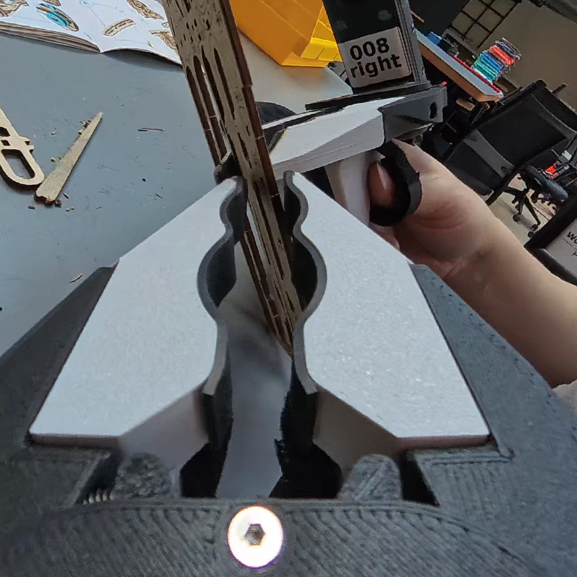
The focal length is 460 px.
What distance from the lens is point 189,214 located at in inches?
4.31

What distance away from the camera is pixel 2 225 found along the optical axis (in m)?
0.18

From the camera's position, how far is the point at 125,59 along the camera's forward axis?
1.094 feet

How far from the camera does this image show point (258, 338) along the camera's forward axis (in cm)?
23.1

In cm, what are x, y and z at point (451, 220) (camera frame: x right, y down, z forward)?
(9.0, -4.0, 25.5)

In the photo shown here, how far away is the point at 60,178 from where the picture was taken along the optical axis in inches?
8.29

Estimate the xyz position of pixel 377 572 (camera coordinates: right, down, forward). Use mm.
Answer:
(9, 29, 53)

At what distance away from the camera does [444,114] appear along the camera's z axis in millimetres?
2265

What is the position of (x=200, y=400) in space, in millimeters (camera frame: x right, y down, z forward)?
(-14, 16, 73)

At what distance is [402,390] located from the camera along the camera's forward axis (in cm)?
7.4

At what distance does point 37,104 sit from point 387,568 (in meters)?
0.27

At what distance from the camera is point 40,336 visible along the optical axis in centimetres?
8.0

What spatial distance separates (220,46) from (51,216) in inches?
4.86

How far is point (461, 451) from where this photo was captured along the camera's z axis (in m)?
0.07
